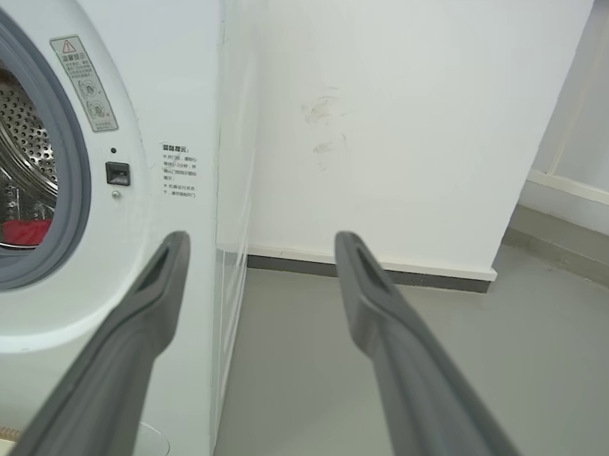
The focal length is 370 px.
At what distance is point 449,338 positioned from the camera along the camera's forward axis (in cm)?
94.4

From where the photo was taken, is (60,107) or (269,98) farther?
(269,98)

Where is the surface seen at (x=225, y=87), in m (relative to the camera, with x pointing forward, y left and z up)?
(0.302, 0.066, 0.117)

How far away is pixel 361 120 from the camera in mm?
913

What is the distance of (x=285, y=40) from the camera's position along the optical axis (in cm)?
82.5

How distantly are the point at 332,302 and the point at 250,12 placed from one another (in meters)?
0.740

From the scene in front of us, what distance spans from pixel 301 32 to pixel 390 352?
872 millimetres

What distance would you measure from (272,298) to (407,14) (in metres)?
0.729

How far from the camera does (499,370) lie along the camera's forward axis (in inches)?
34.28

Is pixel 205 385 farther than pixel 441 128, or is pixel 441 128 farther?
pixel 441 128

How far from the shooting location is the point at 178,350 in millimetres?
413

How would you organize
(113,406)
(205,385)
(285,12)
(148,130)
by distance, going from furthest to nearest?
(285,12) > (205,385) > (148,130) > (113,406)

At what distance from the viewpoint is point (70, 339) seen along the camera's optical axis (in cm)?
40.6

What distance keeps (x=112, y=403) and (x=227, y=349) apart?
0.587 m

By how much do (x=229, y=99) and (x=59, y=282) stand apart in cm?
28.5

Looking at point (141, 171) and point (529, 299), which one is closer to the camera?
point (141, 171)

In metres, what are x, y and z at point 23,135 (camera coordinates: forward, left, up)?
(0.691, 0.578, 0.191)

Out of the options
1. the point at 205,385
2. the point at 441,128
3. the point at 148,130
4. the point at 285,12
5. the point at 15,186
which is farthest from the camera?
the point at 441,128

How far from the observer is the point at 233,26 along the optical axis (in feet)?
1.012

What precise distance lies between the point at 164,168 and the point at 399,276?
90.0cm

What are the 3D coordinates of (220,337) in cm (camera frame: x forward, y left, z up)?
(46.8, 10.8, -14.0)

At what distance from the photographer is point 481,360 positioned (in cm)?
88.8

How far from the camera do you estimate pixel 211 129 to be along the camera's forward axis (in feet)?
0.984
